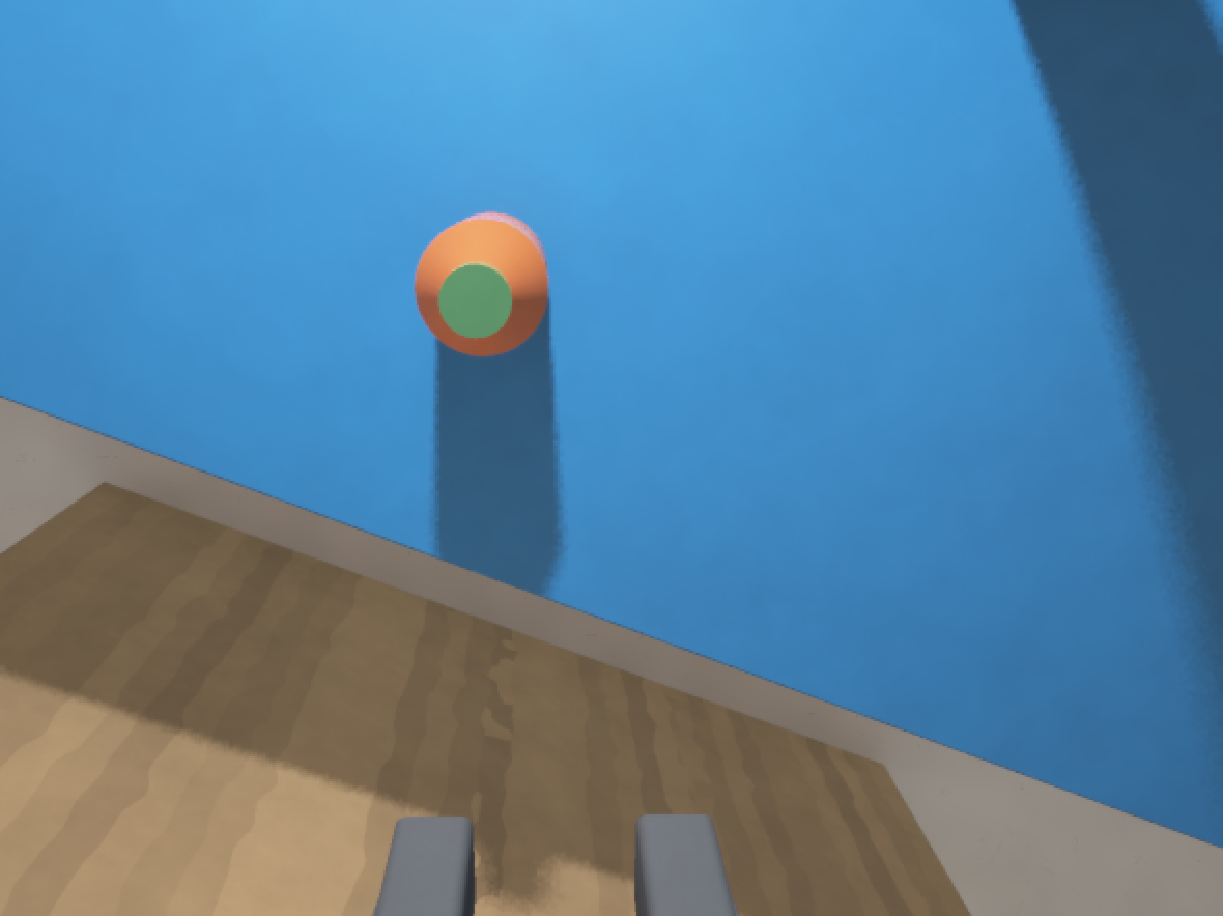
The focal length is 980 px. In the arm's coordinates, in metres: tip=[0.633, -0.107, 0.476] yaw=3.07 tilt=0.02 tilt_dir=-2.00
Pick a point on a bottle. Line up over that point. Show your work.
Bottle: at (484, 284)
Where the gripper would land: (545, 336)
Gap right in the picture ≈ -0.025 m
Gap up in the picture ≈ 0.044 m
Picture right, in the arm's axes = (cos(yaw), sin(yaw)) = (cos(3.07), sin(3.07)) = (-0.997, 0.072)
Picture up, in the arm's axes = (-sin(yaw), cos(yaw)) = (-0.072, -0.997)
Move = gap right × picture right + gap up × picture up = -0.025 × (-0.997, 0.072) + 0.044 × (-0.072, -0.997) = (0.022, -0.046) m
Goal = tip + move = (0.633, -0.107) + (0.022, -0.046) = (0.655, -0.153) m
Distance to move = √(0.022² + (-0.046)²) = 0.051 m
Already lined up (within 0.02 m)? 0.051 ≥ 0.02, so no
